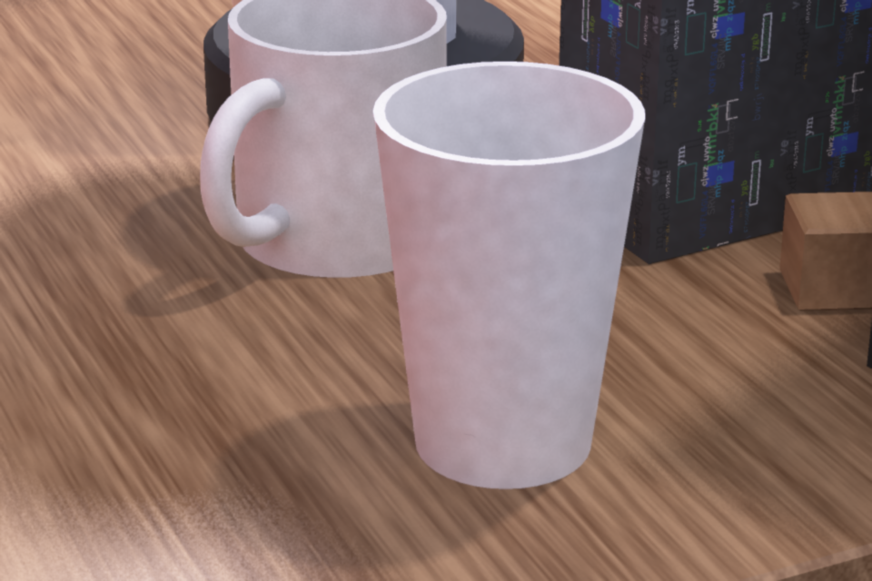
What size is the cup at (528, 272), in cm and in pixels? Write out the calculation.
Real span ≈ 12.0 cm
Opposite edges: (502, 62), (555, 479)
Span in the image = √((555 − 502)² + (479 − 62)²) = 420 px
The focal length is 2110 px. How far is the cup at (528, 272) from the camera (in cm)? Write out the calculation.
Depth = focal length × real span ÷ span in the image = 2110 × 12.0 ÷ 420 = 60.3 cm
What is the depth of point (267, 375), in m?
0.657
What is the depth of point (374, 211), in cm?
70.9
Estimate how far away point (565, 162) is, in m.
0.544
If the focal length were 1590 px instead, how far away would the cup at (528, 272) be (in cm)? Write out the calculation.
Depth = focal length × real span ÷ span in the image = 1590 × 12.0 ÷ 420 = 45.4 cm
